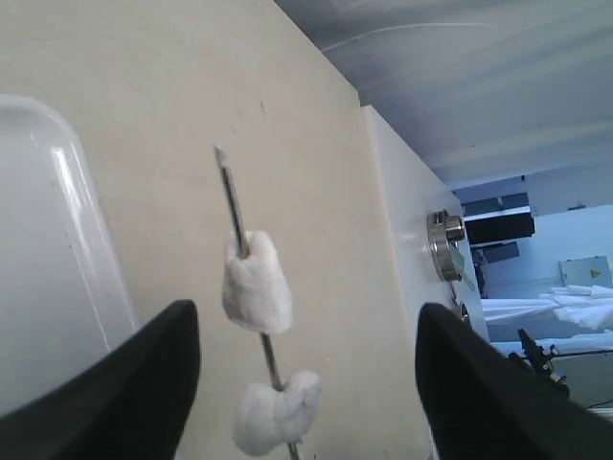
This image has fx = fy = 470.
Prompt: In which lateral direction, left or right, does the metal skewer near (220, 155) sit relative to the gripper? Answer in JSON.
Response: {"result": "left"}

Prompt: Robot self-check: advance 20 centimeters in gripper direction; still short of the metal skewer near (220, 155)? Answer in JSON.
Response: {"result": true}

